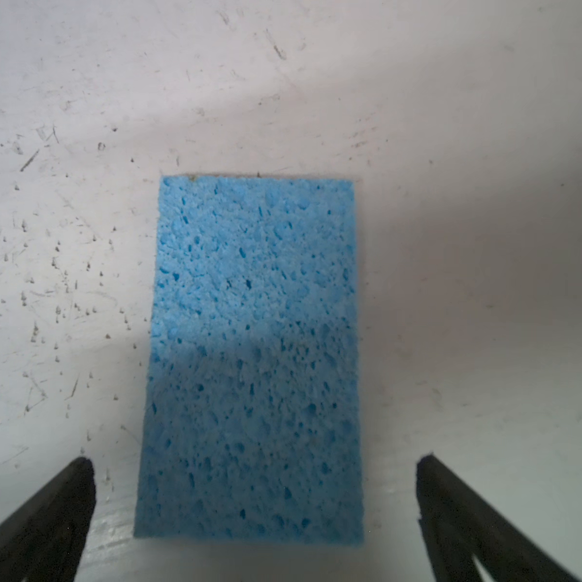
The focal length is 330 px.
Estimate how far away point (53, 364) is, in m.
0.129
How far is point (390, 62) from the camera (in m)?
0.150
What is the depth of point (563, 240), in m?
0.135
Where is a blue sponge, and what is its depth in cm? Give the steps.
Pixel: (249, 447)
Edge pixels: (150, 355), (357, 362)
Size in pixels = √((357 − 150)² + (362 − 355)²) = 207 px
Real size ≈ 7.2 cm
Distance from the camera = focal length × real size ÷ size in pixels = 330 × 7.2 ÷ 207 = 11.5 cm
